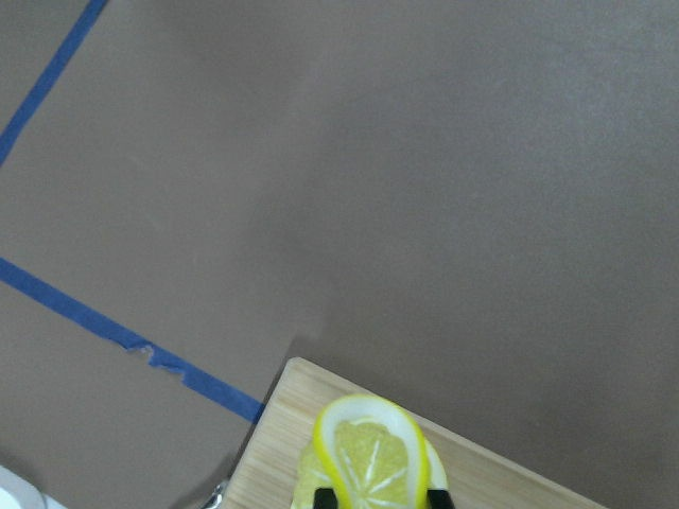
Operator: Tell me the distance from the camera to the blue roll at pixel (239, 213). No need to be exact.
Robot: This photo doesn't show any blue roll.
Operator: Is the separation between the spot at (281, 21) and the camera under 11 centimeters? (Y/N)
Robot: N.
Operator: Let me know the depth of the spot at (219, 402). No need to be exact.
Robot: It's about 24 centimeters away.
